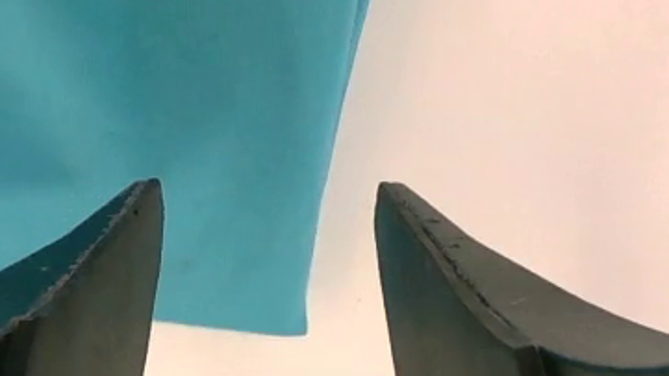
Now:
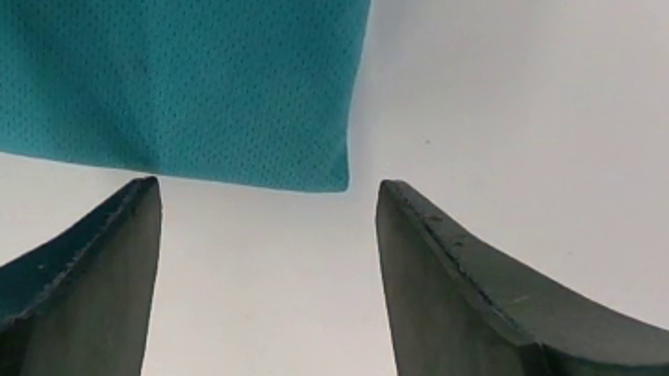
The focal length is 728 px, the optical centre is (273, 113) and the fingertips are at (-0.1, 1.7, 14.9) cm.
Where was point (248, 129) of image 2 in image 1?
[247, 292]
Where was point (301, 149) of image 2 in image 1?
[278, 304]
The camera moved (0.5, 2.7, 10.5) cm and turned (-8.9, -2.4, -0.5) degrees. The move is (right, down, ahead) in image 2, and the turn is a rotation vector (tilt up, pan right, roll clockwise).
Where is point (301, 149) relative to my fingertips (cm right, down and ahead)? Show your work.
Same point in image 1: (278, 304)
Lens distortion: too large to triangulate
Depth by eye ≈ 15.2 cm
Right of the camera = (x − centre x) × depth ÷ focal length = (301 − 273) × 15.2 ÷ 728 = 0.6 cm
Down from the camera = (y − centre y) × depth ÷ focal length = (149 − 113) × 15.2 ÷ 728 = 0.8 cm
From the fingertips = (right, down, depth) − fingertips = (0.6, 0.8, 15.2) − (-0.1, 1.7, 14.9) = (0.7, -0.9, 0.3) cm
If I closed now, would that point be between the fingertips? maybe
